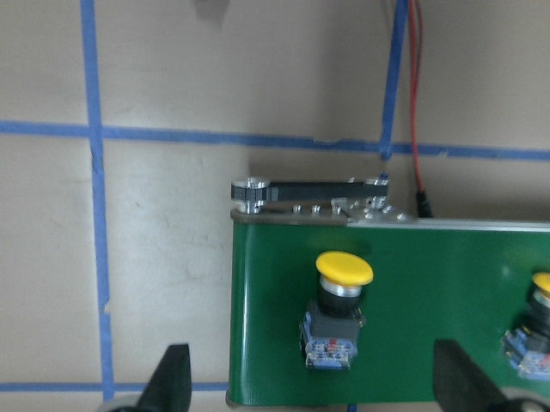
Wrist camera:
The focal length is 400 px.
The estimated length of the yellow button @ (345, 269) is 0.037 meters.
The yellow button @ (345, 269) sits 0.270 meters from the camera.
